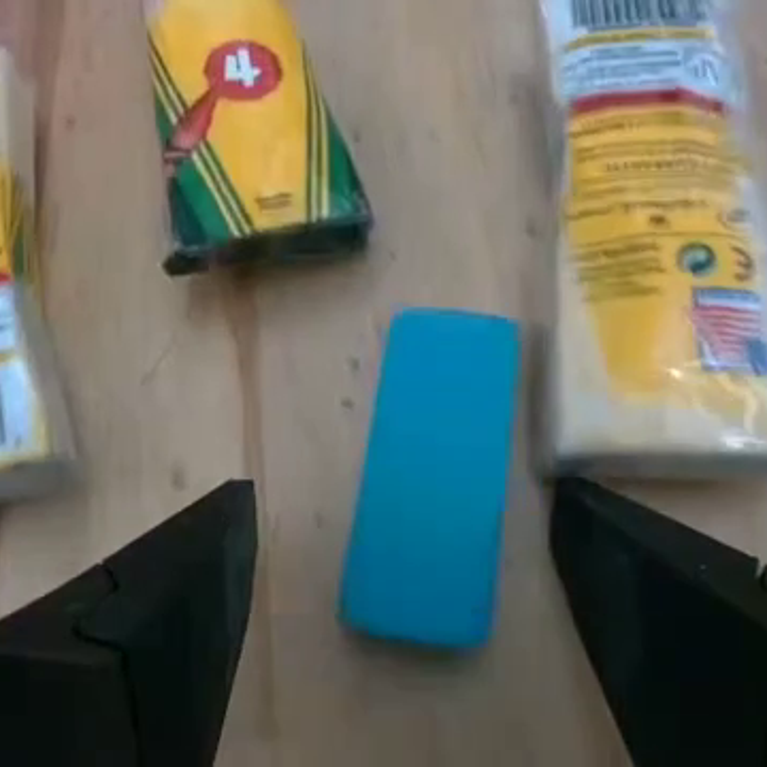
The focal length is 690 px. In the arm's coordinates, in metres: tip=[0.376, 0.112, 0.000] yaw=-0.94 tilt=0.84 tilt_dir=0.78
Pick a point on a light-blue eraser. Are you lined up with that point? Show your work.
Light-blue eraser: pixel (416, 595)
Going straight down, the gripper lands at: (405, 506)
Error right in the picture ≈ 0.002 m
Error up in the picture ≈ -0.015 m
Picture right, in the arm's axes = (cos(yaw), sin(yaw)) = (cos(-0.94), sin(-0.94)) = (0.590, -0.808)
Picture up, in the arm's axes = (-sin(yaw), cos(yaw)) = (0.808, 0.590)
Move = error right * picture right + error up * picture up = 0.002 * (0.590, -0.808) + (-0.015) * (0.808, 0.590) = (-0.011, -0.010) m
Goal = tip + move = (0.376, 0.112) + (-0.011, -0.010) = (0.365, 0.102) m
Length of the move = sqrt((-0.011)^2 + (-0.010)^2) = 0.015 m
Lined up (within 0.02 m)? 0.015 < 0.02, so yes
